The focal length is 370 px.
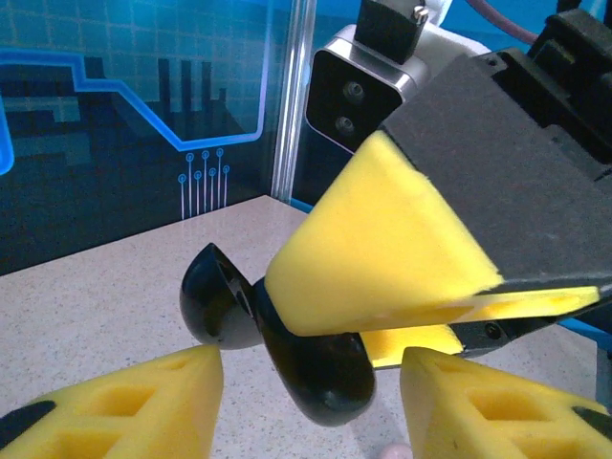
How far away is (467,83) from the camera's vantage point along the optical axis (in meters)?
0.07

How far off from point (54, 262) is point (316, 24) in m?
0.66

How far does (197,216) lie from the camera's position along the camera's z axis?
0.77 m

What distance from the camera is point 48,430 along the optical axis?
5.7 cm

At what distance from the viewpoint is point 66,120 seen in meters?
0.52

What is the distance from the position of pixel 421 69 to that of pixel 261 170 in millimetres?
768

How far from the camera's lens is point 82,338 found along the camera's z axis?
0.44 m

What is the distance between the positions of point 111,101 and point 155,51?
0.354 ft

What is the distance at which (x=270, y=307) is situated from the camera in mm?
76

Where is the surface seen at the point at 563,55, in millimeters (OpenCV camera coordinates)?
(64, -43, 91)

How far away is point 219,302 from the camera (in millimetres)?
81

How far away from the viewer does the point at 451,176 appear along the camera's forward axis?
0.06 metres

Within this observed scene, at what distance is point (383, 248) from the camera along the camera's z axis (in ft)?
0.21

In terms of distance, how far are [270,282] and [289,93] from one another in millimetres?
818

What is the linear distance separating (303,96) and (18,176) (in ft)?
1.84

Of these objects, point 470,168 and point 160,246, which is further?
point 160,246

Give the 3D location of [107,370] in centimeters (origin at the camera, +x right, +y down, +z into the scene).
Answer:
(-21.7, 15.5, 40.3)

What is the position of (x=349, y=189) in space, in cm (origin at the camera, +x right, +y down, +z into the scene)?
(0.8, -0.7, 6.8)

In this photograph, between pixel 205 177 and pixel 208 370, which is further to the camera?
pixel 205 177

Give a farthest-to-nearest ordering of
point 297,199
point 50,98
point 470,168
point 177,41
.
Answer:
point 297,199, point 177,41, point 50,98, point 470,168

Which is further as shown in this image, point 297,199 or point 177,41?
point 297,199

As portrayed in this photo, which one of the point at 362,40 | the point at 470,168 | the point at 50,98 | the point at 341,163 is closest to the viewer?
the point at 470,168

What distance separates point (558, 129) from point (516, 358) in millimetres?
531
